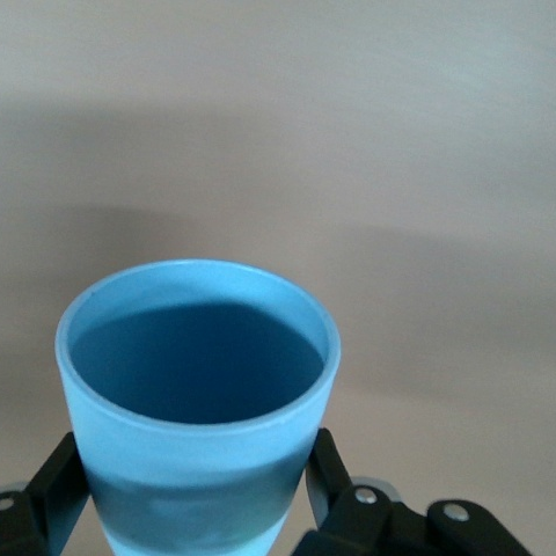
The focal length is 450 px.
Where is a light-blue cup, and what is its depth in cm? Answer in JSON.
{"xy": [199, 364], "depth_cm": 17.9}
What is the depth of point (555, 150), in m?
0.25
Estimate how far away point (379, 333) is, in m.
0.30
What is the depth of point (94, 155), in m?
0.28
